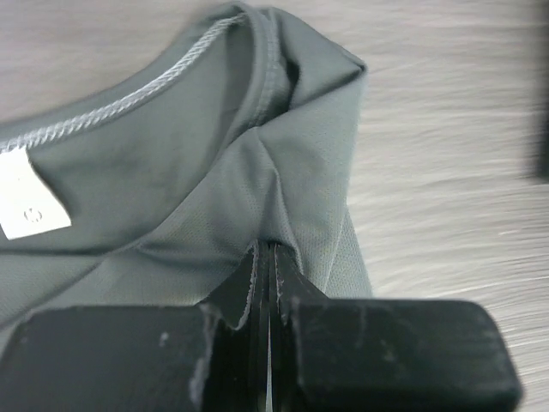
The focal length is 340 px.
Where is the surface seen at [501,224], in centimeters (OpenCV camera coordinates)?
(12.8, 0.9, 18.8)

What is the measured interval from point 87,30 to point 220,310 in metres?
0.113

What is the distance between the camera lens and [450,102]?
163 millimetres

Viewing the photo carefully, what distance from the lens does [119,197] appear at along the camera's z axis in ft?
0.448

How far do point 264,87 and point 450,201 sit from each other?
0.112 meters

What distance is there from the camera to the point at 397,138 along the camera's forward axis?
0.519 ft

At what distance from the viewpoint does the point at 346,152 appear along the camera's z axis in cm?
14.6

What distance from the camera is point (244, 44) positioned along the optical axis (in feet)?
0.443

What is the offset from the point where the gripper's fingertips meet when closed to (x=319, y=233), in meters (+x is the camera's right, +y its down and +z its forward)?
(0.023, -0.007, 0.002)

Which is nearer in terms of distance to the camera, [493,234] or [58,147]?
[58,147]

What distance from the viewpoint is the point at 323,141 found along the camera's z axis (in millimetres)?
142

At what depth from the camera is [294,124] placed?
0.139 m

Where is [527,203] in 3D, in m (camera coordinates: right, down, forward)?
(0.144, -0.002, 0.191)

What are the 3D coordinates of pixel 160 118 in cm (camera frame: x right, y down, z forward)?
(-4.6, -3.6, 13.4)

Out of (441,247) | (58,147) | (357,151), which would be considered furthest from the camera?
(441,247)

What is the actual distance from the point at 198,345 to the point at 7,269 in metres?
0.138

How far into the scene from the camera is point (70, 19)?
0.118m

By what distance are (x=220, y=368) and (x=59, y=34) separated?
0.436 ft

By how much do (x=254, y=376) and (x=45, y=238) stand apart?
0.113 meters

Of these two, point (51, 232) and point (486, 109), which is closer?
point (51, 232)

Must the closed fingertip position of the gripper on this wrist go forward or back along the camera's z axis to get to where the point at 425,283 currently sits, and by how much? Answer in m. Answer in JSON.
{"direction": "forward", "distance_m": 0.031}

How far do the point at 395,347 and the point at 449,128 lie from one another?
0.531ft

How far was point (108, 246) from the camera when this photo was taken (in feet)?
0.459

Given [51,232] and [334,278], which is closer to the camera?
[51,232]

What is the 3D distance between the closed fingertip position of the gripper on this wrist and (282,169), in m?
0.036

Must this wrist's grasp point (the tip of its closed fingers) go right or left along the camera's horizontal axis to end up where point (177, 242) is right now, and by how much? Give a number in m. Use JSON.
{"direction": "left", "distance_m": 0.038}

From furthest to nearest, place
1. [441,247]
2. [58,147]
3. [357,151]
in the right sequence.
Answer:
[441,247] > [357,151] > [58,147]
